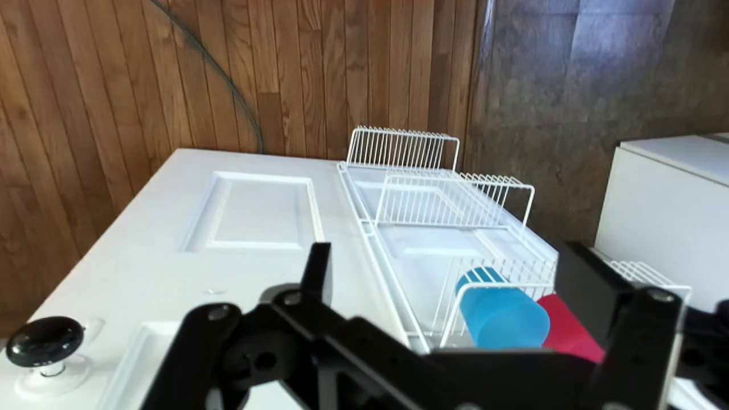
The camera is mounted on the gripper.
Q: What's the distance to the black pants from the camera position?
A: I don't see any black pants in this image.
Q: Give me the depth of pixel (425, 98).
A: 114.5 cm from the camera.
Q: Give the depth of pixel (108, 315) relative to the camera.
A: 48.4 cm from the camera.
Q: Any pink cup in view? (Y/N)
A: Y
